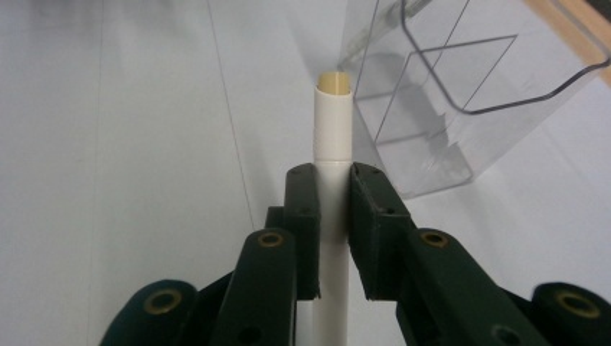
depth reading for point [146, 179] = 20.0 centimeters
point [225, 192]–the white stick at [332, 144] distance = 12.2 centimeters
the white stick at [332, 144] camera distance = 9.2 centimeters
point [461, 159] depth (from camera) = 16.1 centimeters
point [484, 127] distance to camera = 13.5 centimeters
